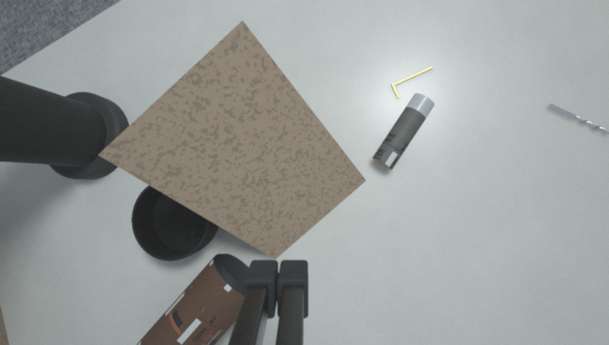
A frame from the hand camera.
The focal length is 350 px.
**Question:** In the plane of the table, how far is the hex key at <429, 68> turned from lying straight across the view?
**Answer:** About 23 deg

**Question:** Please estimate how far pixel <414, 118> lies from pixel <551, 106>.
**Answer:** About 12.2 cm

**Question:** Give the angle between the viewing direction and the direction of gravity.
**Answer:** About 9 deg

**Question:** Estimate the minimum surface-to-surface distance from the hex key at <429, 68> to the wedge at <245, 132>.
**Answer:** About 7.3 cm

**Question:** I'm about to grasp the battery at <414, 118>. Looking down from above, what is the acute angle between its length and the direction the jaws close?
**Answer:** About 56 deg

